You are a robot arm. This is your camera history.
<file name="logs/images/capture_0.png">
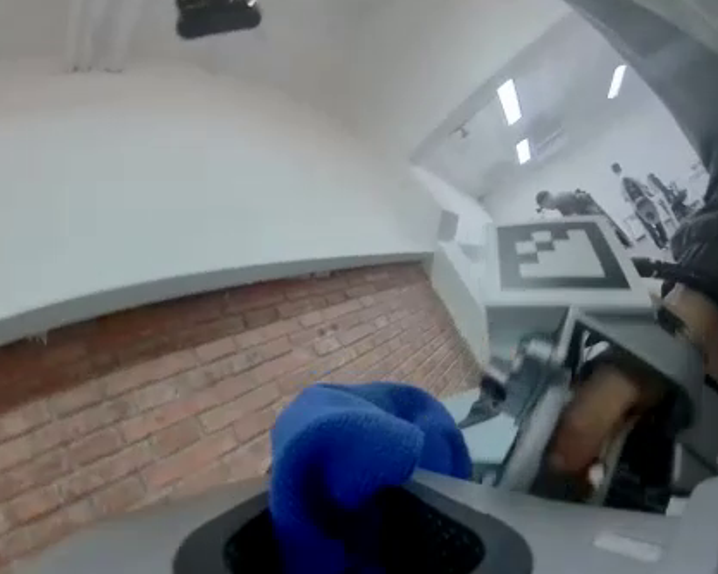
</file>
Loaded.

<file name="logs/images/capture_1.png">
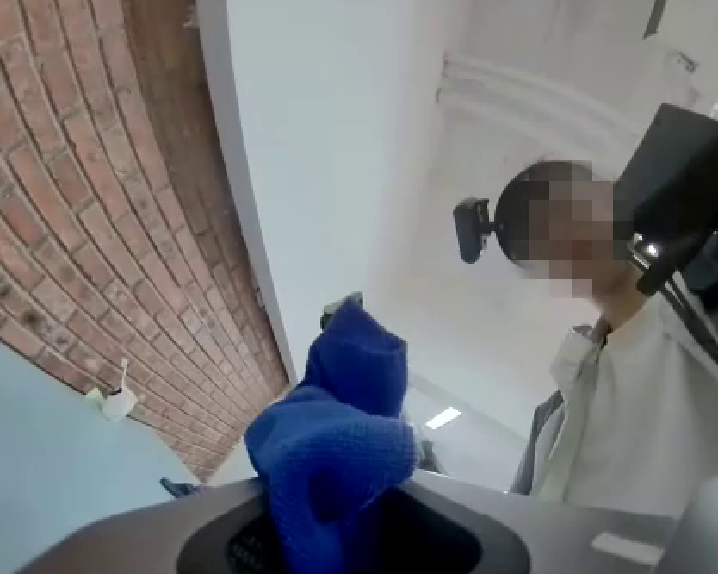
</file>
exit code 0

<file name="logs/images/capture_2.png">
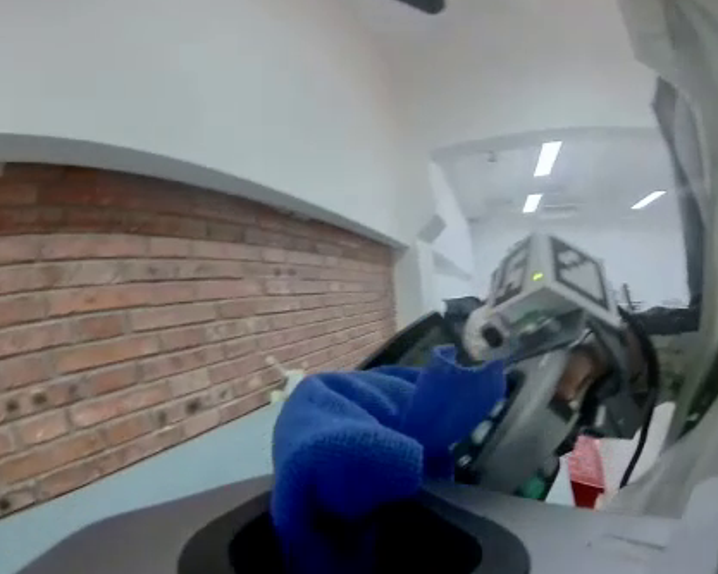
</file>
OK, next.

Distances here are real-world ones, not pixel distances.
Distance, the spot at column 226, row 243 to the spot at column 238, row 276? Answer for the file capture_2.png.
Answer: 10.4 cm
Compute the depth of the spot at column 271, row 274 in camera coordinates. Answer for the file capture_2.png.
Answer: 87.3 cm
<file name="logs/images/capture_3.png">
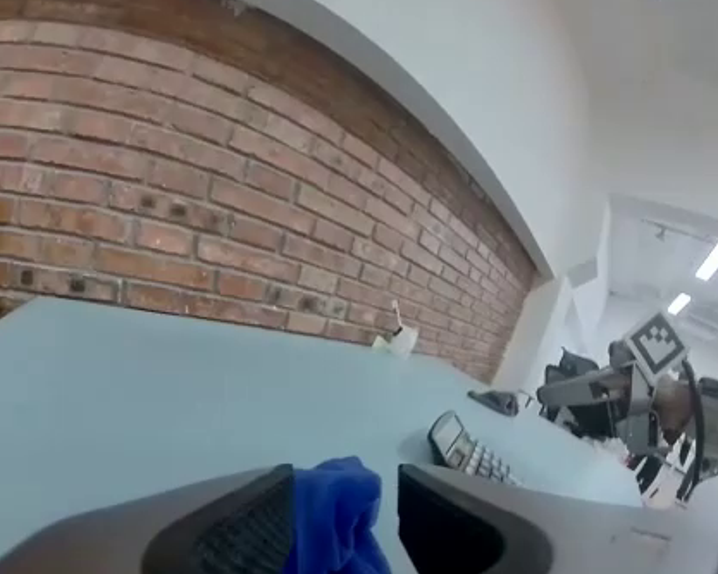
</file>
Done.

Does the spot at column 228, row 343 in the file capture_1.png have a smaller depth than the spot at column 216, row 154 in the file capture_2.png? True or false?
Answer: false
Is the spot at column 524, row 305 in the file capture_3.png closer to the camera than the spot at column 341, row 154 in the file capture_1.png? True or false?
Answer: false
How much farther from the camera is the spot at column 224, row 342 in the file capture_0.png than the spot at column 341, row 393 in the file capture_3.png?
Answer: 27.1 cm
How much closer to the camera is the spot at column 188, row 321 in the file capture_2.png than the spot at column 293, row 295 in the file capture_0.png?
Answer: 33.7 cm
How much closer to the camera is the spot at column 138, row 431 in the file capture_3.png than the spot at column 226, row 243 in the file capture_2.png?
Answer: 57.4 cm
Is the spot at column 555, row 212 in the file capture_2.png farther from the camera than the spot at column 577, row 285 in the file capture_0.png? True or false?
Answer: true
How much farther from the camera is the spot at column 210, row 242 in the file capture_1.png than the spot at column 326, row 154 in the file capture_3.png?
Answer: 12.7 cm
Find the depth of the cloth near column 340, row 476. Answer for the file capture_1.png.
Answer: 6.6 cm
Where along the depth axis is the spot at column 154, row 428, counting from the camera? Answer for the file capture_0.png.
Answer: 41.9 cm
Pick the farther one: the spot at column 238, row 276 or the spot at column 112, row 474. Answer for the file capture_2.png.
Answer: the spot at column 238, row 276
